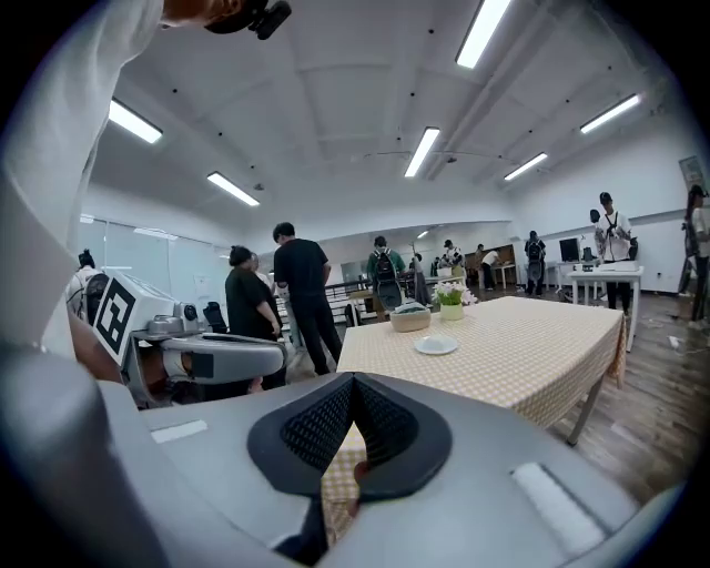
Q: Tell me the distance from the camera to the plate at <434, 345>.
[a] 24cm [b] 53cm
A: b
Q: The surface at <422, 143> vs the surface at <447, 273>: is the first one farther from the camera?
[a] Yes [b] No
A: b
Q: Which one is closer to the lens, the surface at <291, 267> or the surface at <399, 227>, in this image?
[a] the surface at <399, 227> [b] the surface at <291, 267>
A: b
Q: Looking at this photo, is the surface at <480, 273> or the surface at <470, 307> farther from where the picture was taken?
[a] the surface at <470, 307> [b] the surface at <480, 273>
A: b
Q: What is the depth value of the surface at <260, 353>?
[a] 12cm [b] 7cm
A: a
